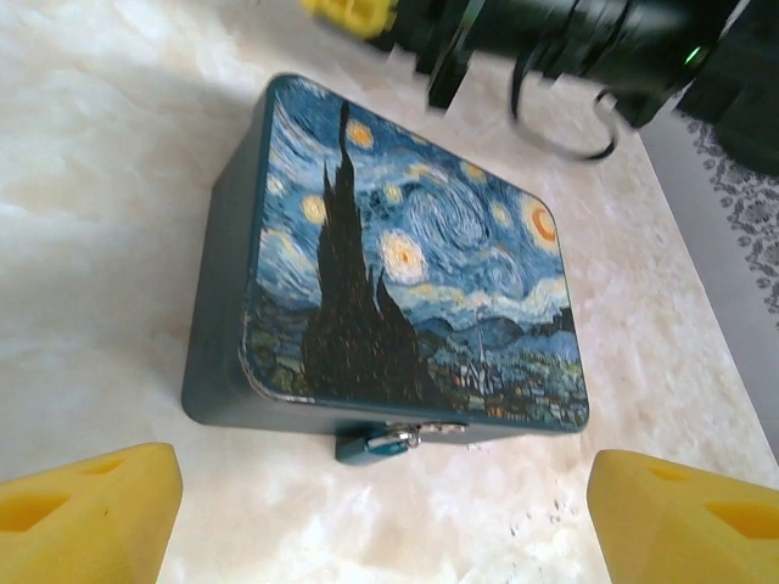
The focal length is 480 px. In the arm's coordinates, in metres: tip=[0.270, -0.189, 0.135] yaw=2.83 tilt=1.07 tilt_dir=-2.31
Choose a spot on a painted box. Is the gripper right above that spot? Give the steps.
Painted box: pixel (382, 285)
Going straight down, the gripper lands at: (188, 501)
Error right in the image ≈ 0.033 m
Error up in the image ≈ 0.073 m
Image right, in the arm's axes = (cos(yaw), sin(yaw)) = (cos(2.83), sin(2.83)) = (-0.952, 0.307)
Image up, in the arm's axes = (-sin(yaw), cos(yaw)) = (-0.307, -0.952)
Move = error right × image right + error up × image up = 0.033 × (-0.952, 0.307) + 0.073 × (-0.307, -0.952) = (-0.054, -0.059) m
Goal = tip + move = (0.270, -0.189) + (-0.054, -0.059) = (0.216, -0.248) m
Distance to move = √((-0.054)² + (-0.059)²) = 0.080 m
Lined up (within 0.02 m)? 0.080 ≥ 0.02, so no
